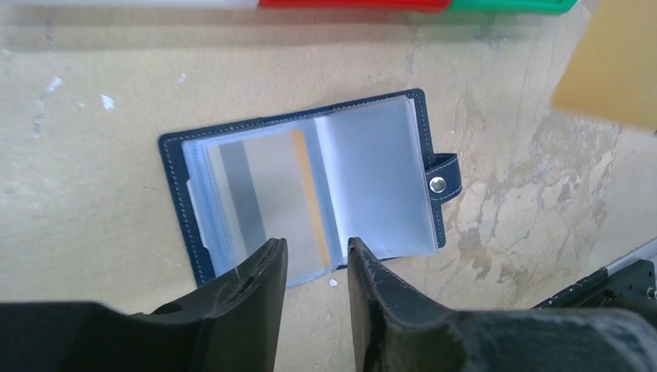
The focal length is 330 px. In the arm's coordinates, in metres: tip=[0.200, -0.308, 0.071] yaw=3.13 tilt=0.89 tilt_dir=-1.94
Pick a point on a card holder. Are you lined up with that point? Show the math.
Card holder: pixel (315, 177)
Going straight down, the gripper lands at: (285, 231)
Error right in the picture ≈ 0.019 m
Error up in the picture ≈ 0.031 m
Picture right, in the arm's axes = (cos(yaw), sin(yaw)) = (cos(3.13), sin(3.13)) = (-1.000, 0.012)
Picture up, in the arm's axes = (-sin(yaw), cos(yaw)) = (-0.012, -1.000)
Move = error right · picture right + error up · picture up = 0.019 · (-1.000, 0.012) + 0.031 · (-0.012, -1.000) = (-0.019, -0.031) m
Target = tip + move = (0.200, -0.308) + (-0.019, -0.031) = (0.181, -0.339) m
Distance to move = √((-0.019)² + (-0.031)²) = 0.036 m
Lined up (within 0.02 m)? 0.036 ≥ 0.02, so no
